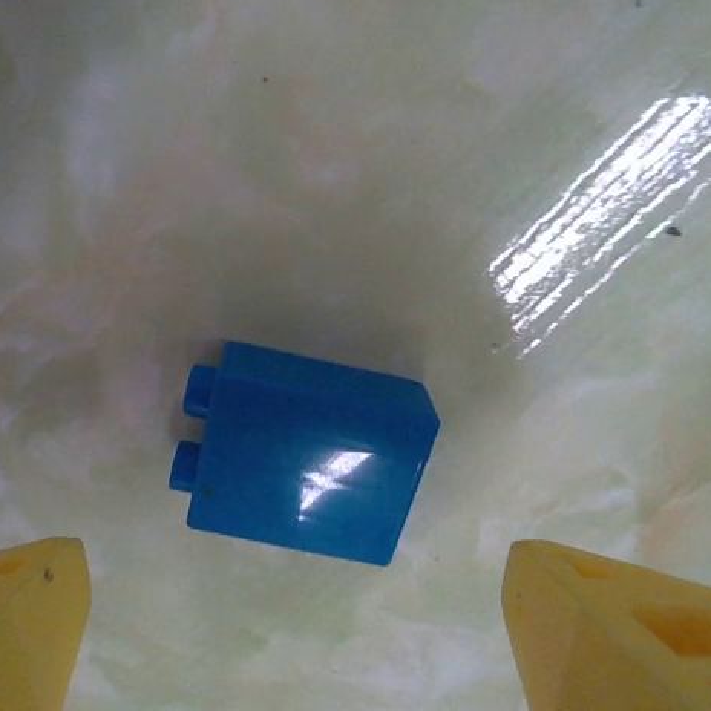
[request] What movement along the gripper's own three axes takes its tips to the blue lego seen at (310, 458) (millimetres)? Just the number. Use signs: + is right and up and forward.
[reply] (2, 5, 12)
